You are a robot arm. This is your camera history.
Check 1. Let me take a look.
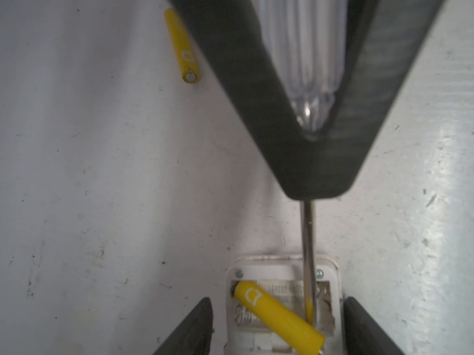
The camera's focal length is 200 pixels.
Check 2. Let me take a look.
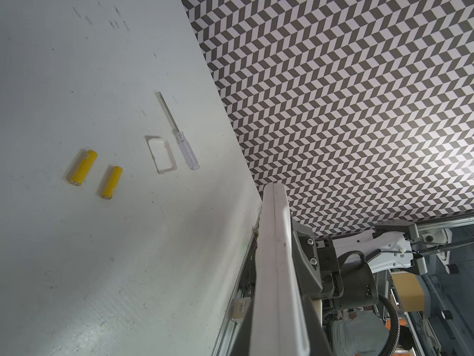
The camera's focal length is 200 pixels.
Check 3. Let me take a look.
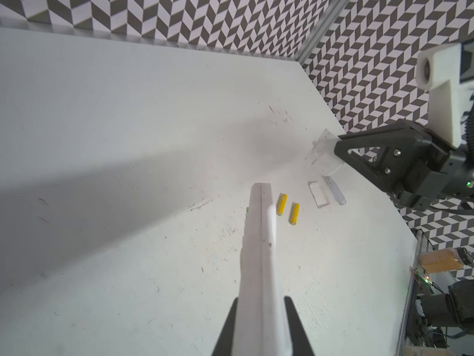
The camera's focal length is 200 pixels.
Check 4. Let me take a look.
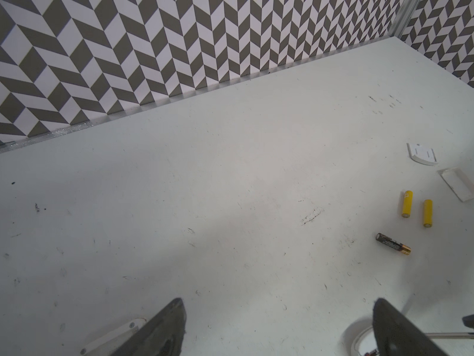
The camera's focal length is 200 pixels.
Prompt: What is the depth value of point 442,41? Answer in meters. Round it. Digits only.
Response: 0.50

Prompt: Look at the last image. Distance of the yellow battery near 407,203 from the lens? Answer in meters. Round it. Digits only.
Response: 0.25

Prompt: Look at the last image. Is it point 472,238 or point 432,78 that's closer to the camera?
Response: point 472,238

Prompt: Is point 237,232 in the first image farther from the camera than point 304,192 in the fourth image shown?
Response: no

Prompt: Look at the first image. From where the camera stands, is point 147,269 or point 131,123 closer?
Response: point 147,269

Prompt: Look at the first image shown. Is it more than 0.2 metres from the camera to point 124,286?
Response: no

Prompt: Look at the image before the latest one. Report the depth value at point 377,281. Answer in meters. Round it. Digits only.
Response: 0.39

